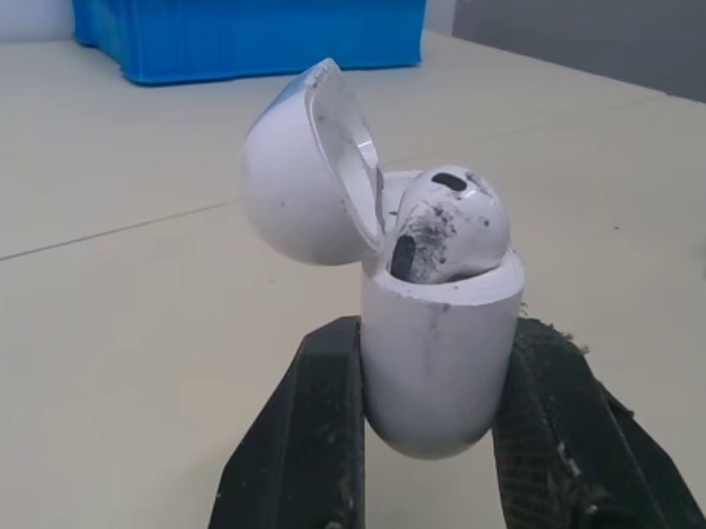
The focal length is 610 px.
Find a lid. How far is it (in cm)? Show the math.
Pixel: (313, 179)
Edges: (281, 93), (338, 263)
Size in the image = sqrt((338 - 281)^2 + (263 - 93)^2) = 179 px
Real size ≈ 2.1 cm
Distance = focal length * real size / size in the image = 610 * 2.1 / 179 = 7.2 cm
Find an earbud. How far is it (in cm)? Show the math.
Pixel: (454, 220)
Edges: (397, 218), (510, 237)
Size in the image = sqrt((510 - 397)^2 + (237 - 218)^2) = 115 px
Real size ≈ 1.4 cm
Distance = focal length * real size / size in the image = 610 * 1.4 / 115 = 7.4 cm
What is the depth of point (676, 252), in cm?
29.8
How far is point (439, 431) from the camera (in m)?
0.077
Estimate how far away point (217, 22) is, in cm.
47.4
